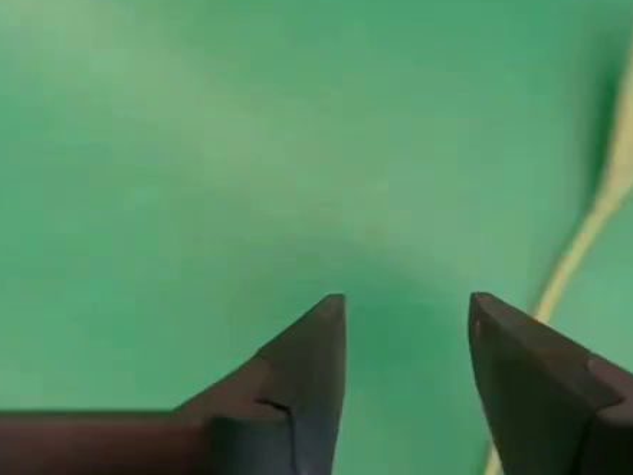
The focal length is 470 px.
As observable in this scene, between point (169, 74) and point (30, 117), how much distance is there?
0.066m

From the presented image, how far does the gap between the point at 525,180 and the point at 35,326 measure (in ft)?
0.731

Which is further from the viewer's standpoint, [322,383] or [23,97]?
[23,97]

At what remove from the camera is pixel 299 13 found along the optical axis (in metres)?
0.205

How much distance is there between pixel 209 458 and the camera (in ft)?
0.118

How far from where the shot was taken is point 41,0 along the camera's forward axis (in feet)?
0.731

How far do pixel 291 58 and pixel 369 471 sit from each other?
18.0 centimetres

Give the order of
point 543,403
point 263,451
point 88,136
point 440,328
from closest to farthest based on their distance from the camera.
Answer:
point 263,451 < point 543,403 < point 440,328 < point 88,136

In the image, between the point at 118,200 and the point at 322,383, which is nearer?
the point at 322,383

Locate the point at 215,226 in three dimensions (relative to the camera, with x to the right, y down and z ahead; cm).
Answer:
(-4.3, -0.5, 20.7)

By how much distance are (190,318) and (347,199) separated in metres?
0.085

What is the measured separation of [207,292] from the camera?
0.207 metres

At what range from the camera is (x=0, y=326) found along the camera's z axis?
0.722 feet

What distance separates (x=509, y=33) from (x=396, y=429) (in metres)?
0.175

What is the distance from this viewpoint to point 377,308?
19.5cm

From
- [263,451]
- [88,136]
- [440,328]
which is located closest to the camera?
[263,451]

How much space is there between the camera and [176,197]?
210 mm

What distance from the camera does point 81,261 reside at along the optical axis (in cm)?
21.6

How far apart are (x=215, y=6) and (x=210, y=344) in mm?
149

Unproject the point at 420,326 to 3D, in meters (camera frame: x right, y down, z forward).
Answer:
(0.044, 0.037, 0.193)

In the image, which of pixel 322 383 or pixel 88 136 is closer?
pixel 322 383

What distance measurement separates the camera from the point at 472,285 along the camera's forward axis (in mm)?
190

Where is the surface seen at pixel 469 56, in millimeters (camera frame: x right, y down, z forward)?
(66, -78, 193)
